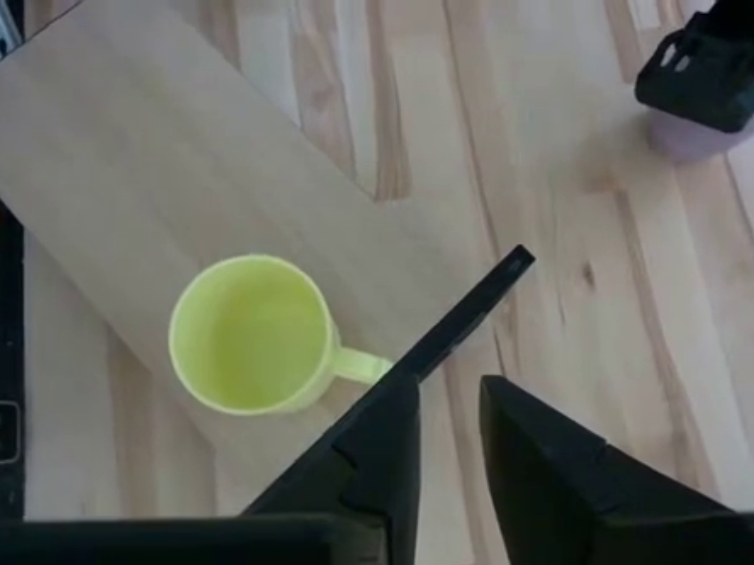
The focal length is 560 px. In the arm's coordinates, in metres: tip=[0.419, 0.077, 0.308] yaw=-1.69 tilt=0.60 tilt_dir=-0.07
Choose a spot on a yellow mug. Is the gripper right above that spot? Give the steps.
Yellow mug: pixel (247, 335)
Where the gripper would land: (438, 428)
Error right in the image ≈ -0.128 m
Error up in the image ≈ 0.058 m
Image right, in the arm's axes = (cos(yaw), sin(yaw)) = (cos(-1.69), sin(-1.69)) = (-0.119, -0.993)
Image up, in the arm's axes = (-sin(yaw), cos(yaw)) = (0.993, -0.119)
Move = error right × image right + error up × image up = -0.128 × (-0.119, -0.993) + 0.058 × (0.993, -0.119) = (0.073, 0.120) m
Target = tip + move = (0.419, 0.077) + (0.073, 0.120) = (0.492, 0.197) m
Distance to move = √(0.073² + 0.120²) = 0.140 m
Lined up (within 0.02 m)? 0.140 ≥ 0.02, so no
